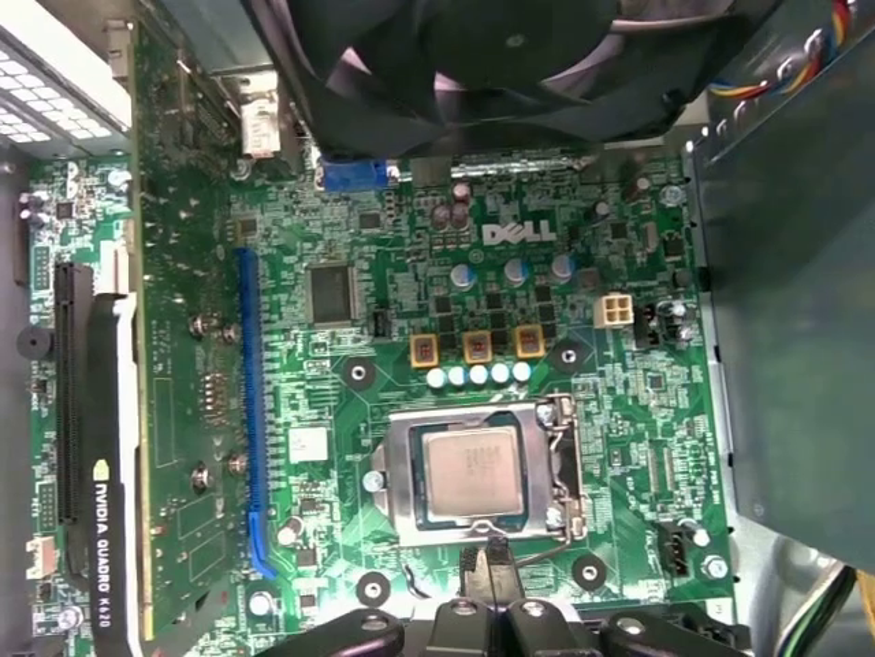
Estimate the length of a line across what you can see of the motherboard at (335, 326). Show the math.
Real size ≈ 23.9 cm
Endpoints: (19, 347), (699, 302)
Apparent size = sqrt((699 - 19)^2 + (347 - 302)^2) = 681 px
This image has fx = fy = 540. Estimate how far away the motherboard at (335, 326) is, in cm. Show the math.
Depth = focal length * real size / apparent size = 540 * 23.9 / 681 = 19.0 cm
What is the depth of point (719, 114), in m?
0.186
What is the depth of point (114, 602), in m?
0.118
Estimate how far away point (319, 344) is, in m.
0.193
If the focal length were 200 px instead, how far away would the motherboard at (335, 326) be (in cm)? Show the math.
Depth = focal length * real size / apparent size = 200 * 23.9 / 681 = 7.0 cm
